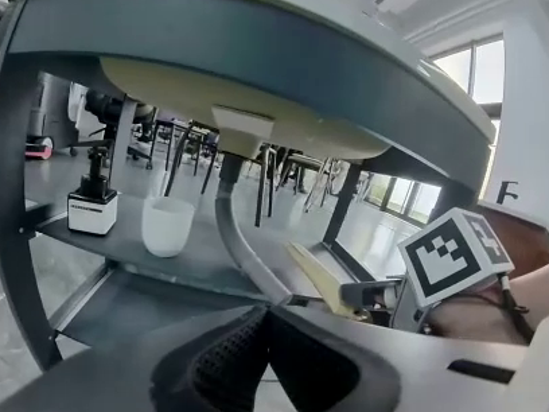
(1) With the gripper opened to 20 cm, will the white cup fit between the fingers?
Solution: yes
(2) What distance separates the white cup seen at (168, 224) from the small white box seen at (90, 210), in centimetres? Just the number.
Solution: 13.5
